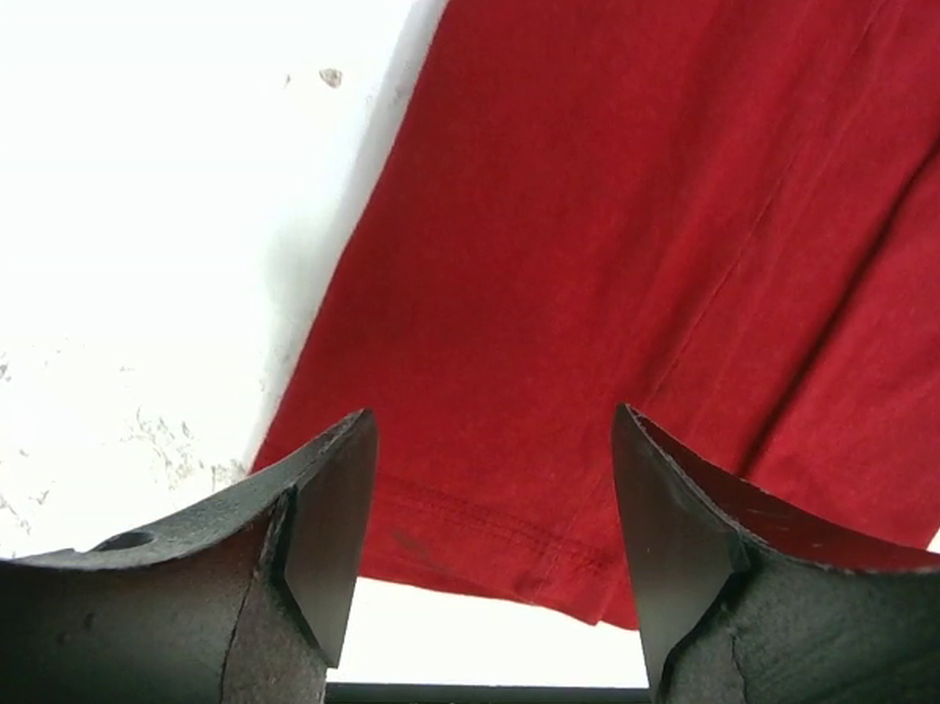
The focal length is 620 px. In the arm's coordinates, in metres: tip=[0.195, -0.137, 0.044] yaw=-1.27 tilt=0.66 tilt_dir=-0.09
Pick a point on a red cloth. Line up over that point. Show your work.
Red cloth: pixel (689, 197)
Where the gripper would land: (459, 382)
Offset right in the picture ~ 0.069 m
Offset up in the picture ~ 0.052 m
Picture right, in the arm's axes = (cos(yaw), sin(yaw)) = (cos(-1.27), sin(-1.27)) = (0.296, -0.955)
Picture up, in the arm's axes = (-sin(yaw), cos(yaw)) = (0.955, 0.296)
Move = offset right * picture right + offset up * picture up = 0.069 * (0.296, -0.955) + 0.052 * (0.955, 0.296) = (0.070, -0.051) m
Goal = tip + move = (0.195, -0.137) + (0.070, -0.051) = (0.265, -0.188) m
Length of the move = sqrt(0.070**2 + (-0.051)**2) = 0.087 m
Lined up before moving (within 0.02 m)? 0.087 >= 0.02, so no
